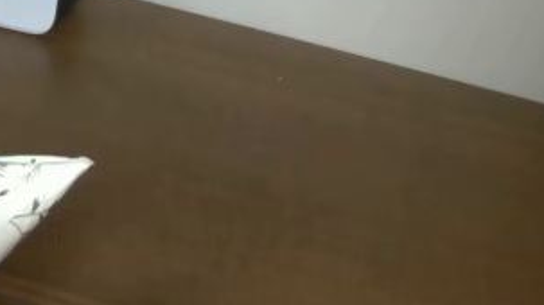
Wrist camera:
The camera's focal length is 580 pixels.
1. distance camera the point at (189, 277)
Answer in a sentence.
The range from the camera to the point at (189, 277) is 33 centimeters.
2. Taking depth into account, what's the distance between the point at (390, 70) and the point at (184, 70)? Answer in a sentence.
The point at (184, 70) lies at a distance from the point at (390, 70) of about 23 centimeters.
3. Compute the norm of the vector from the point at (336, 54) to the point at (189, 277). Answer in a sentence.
distance from the point at (336, 54) to the point at (189, 277) is roughly 36 centimeters
